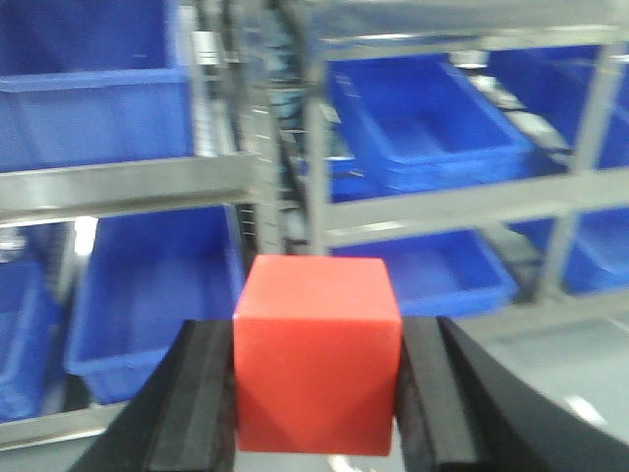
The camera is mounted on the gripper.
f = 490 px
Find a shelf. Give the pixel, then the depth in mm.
[147, 183], 792 millimeters
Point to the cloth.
I can't see the cloth here.
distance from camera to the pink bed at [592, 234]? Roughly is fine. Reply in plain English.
The camera can't see the pink bed from here.
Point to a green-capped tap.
This photo doesn't show any green-capped tap.
